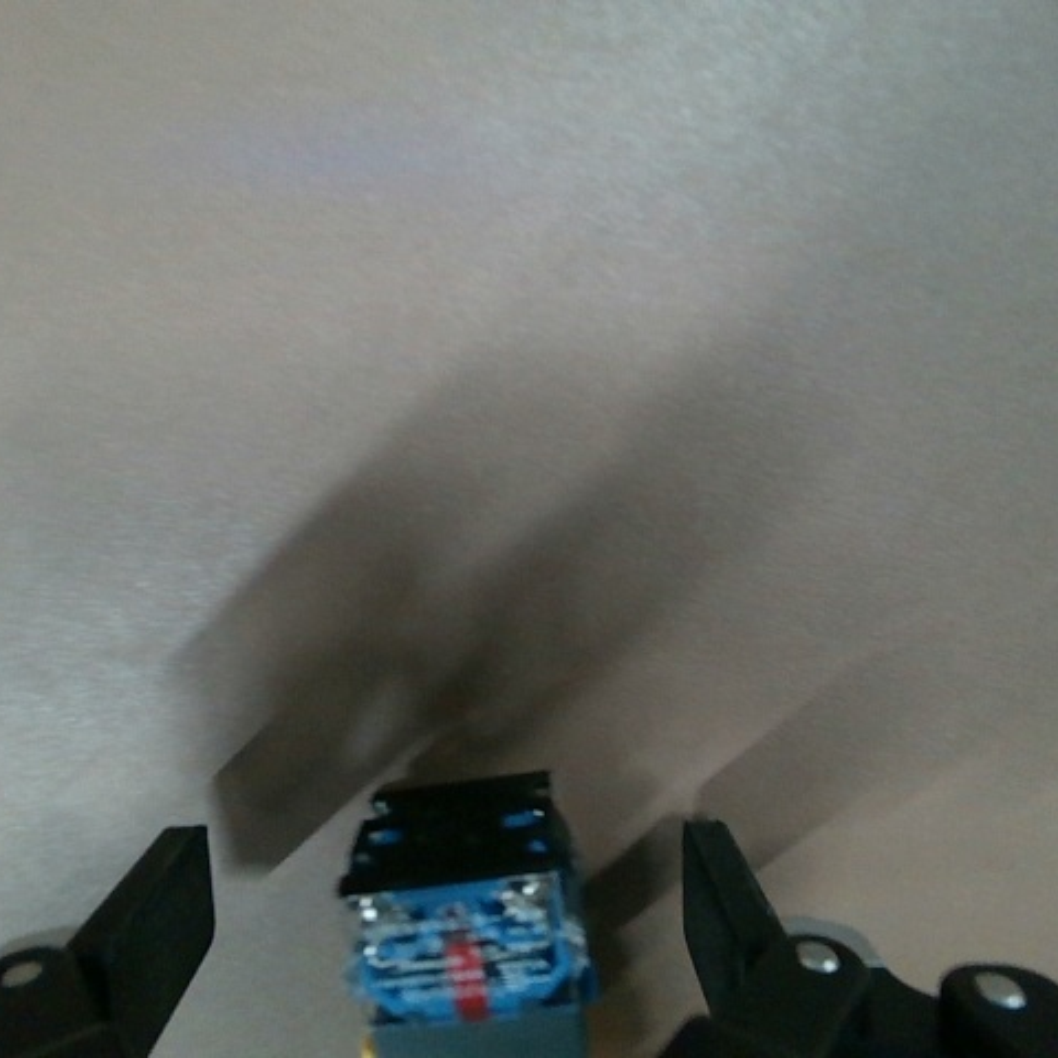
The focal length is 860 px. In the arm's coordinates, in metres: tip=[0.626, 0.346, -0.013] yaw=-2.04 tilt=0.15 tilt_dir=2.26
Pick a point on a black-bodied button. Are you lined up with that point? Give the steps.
Black-bodied button: at (457, 929)
Where the gripper would land: (447, 843)
Gap right in the picture: about 0.006 m
Gap up in the picture: about 0.012 m (measured parallel to the ground, though from here the point appears below the landing spot)
Picture right, in the arm's axes = (cos(yaw), sin(yaw)) = (cos(-2.04), sin(-2.04)) = (-0.452, -0.892)
Picture up, in the arm's axes = (-sin(yaw), cos(yaw)) = (0.892, -0.452)
Move = gap right * picture right + gap up * picture up = 0.006 * (-0.452, -0.892) + 0.012 * (0.892, -0.452) = (0.008, -0.011) m
New position = tip + move = (0.626, 0.346) + (0.008, -0.011) = (0.634, 0.335) m
Length of the move = sqrt(0.008^2 + (-0.011)^2) = 0.014 m
Lined up (within 0.02 m)? 0.014 < 0.02, so yes
